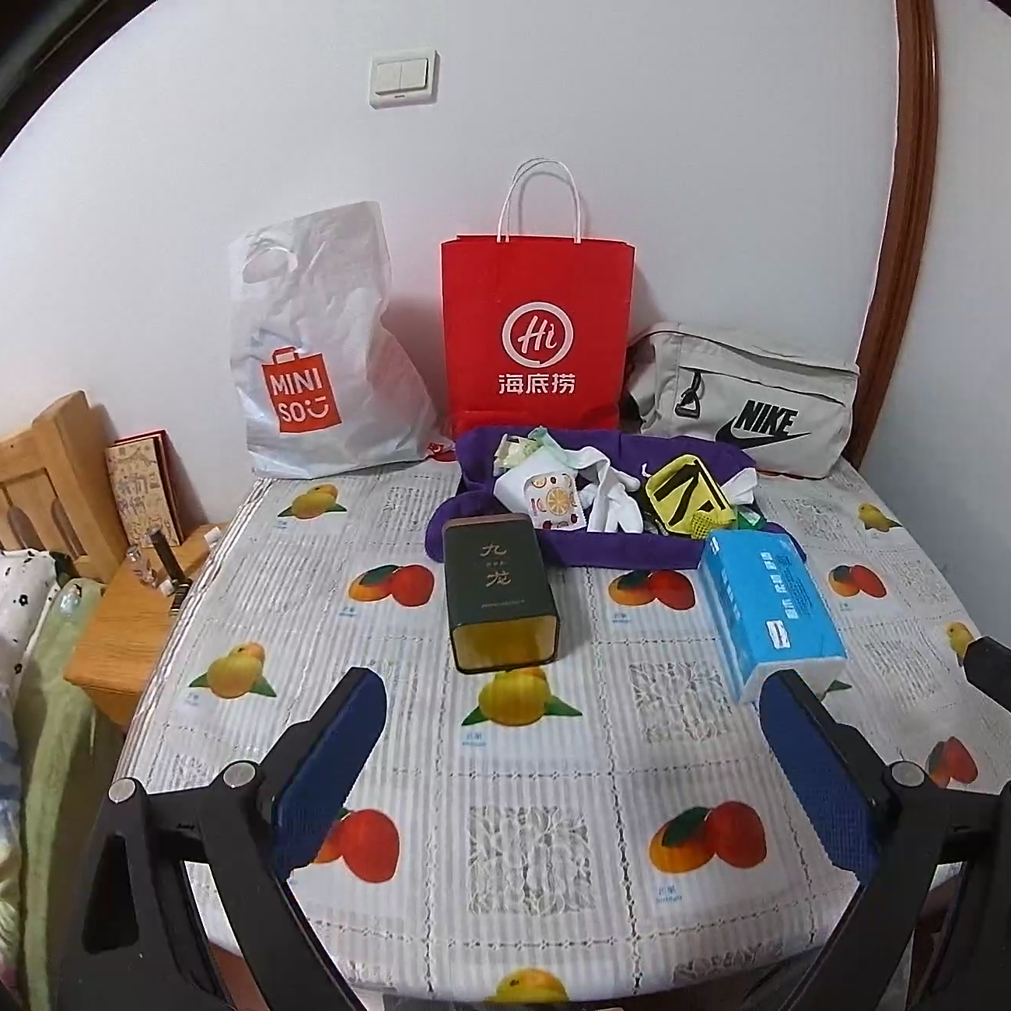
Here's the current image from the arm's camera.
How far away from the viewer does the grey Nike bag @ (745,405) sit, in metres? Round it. 0.59 metres
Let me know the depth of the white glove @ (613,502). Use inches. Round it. 19 inches
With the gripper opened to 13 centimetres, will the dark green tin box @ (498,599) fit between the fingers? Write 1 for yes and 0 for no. 1
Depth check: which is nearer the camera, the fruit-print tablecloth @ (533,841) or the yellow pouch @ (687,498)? the fruit-print tablecloth
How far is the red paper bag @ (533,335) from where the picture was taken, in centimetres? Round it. 54 centimetres
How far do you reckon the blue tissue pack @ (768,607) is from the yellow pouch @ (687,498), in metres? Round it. 0.17 metres
